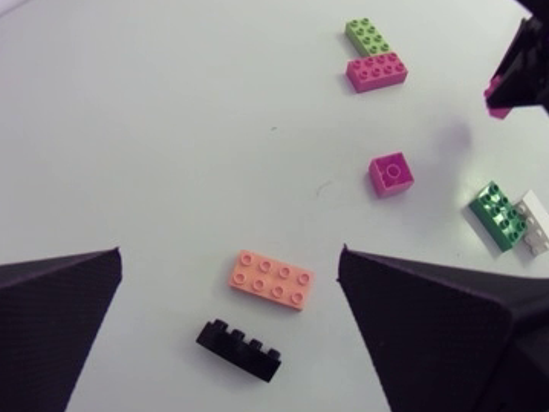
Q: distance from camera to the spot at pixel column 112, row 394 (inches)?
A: 9.9 inches
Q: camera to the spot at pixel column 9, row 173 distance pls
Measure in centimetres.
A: 32.6 centimetres
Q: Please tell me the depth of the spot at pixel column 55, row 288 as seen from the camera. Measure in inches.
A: 2.6 inches
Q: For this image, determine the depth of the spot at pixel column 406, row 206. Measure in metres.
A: 0.311 metres
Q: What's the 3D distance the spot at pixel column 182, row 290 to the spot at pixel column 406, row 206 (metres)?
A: 0.214 metres
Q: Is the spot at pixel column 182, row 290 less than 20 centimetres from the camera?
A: no
